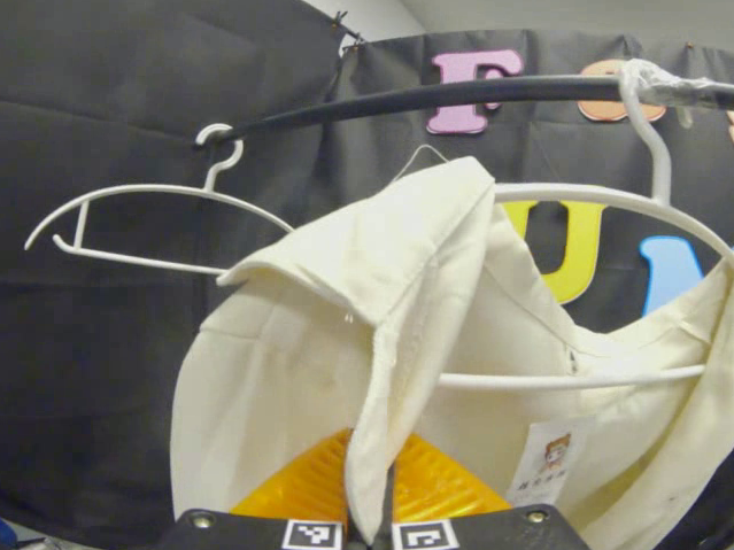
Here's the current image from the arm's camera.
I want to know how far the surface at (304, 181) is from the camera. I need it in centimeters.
Around 110.2cm.
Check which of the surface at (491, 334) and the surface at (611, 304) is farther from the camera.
The surface at (611, 304).
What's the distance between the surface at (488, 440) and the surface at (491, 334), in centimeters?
Around 6.9cm.
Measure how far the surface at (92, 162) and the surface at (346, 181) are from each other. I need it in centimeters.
Around 71.5cm.
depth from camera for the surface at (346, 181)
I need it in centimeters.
Around 106.0cm.
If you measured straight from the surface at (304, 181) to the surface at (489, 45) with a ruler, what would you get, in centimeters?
Around 79.7cm.
